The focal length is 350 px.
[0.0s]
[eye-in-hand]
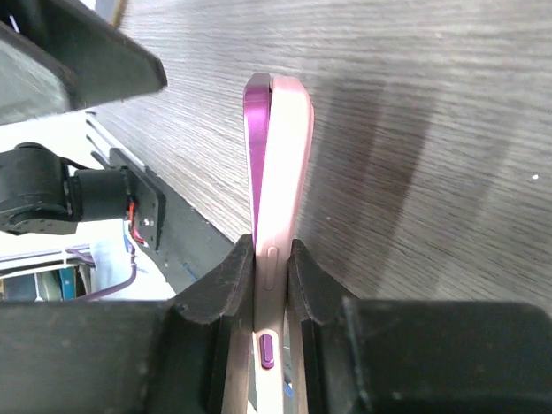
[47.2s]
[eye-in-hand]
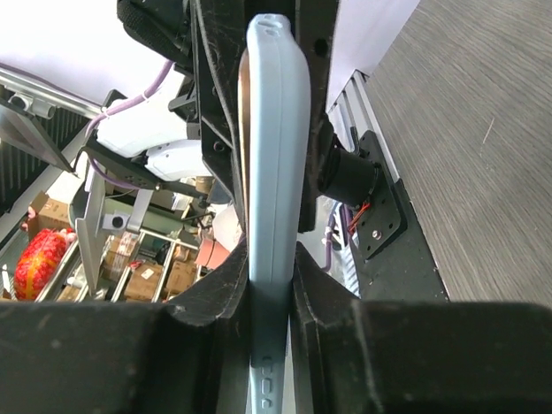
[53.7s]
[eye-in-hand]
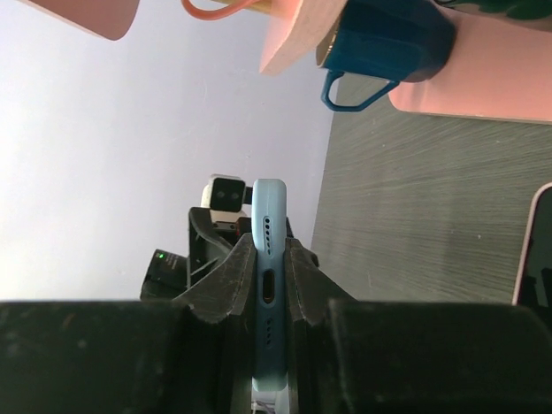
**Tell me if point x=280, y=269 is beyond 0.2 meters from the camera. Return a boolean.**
False

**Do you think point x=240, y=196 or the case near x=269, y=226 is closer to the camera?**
The case near x=269, y=226.

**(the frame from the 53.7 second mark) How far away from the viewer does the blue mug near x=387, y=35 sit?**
Around 0.292 meters.

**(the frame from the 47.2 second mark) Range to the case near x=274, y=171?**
Around 0.077 meters.

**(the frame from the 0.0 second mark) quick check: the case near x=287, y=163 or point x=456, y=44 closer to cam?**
The case near x=287, y=163.

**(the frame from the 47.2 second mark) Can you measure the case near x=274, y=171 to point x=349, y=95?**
Around 0.614 meters.

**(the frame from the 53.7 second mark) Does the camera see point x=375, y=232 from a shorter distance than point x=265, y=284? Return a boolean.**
False

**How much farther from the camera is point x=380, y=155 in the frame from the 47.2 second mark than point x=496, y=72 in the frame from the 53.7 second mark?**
0.197 meters.

